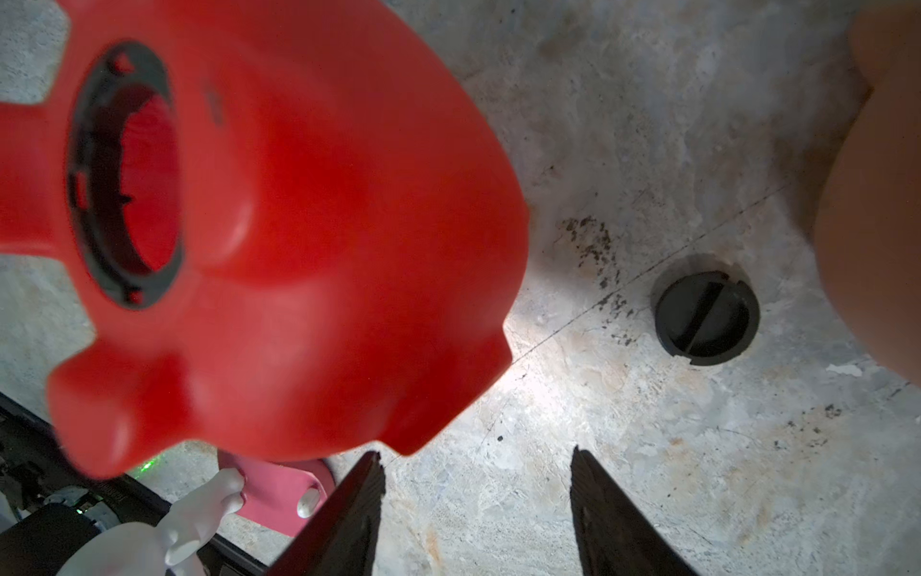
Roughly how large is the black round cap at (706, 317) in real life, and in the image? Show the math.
Real size ≈ 3.5 cm
Endpoints: (698, 272), (715, 364)
Size in pixels = √((715 - 698)² + (364 - 272)²) = 94 px
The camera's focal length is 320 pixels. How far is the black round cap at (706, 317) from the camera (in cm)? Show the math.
Depth = focal length · real size / size in pixels = 320 · 3.5 / 94 = 11.9 cm
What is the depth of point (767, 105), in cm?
11.2
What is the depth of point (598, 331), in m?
0.141
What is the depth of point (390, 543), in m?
0.194
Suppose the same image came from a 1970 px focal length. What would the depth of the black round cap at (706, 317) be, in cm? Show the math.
Depth = focal length · real size / size in pixels = 1970 · 3.5 / 94 = 73.4 cm
